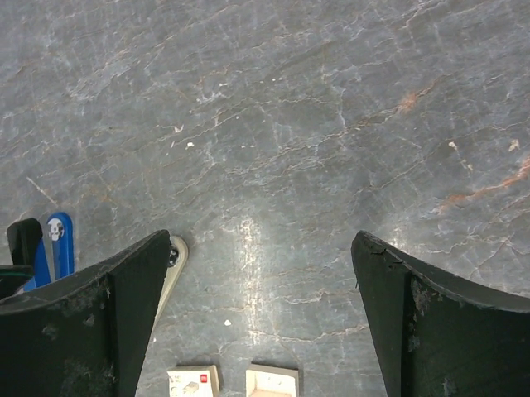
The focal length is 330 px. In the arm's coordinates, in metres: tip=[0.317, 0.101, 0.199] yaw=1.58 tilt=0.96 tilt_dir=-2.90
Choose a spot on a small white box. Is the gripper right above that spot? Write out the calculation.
Small white box: pixel (188, 380)
Going straight down, the gripper lands at: (316, 224)
Offset right in the image ≈ -0.140 m
Offset up in the image ≈ -0.171 m
Image right, in the arm's axes = (cos(yaw), sin(yaw)) = (cos(1.58), sin(1.58)) = (-0.009, 1.000)
Image up, in the arm's axes = (-sin(yaw), cos(yaw)) = (-1.000, -0.009)
Move = offset right · image right + offset up · image up = -0.140 · (-0.009, 1.000) + (-0.171) · (-1.000, -0.009) = (0.172, -0.138) m
Target = tip + move = (0.317, 0.101) + (0.172, -0.138) = (0.489, -0.037) m
Length of the move = √(0.172² + (-0.138)²) = 0.221 m
Lined up (within 0.02 m)? 0.221 ≥ 0.02, so no
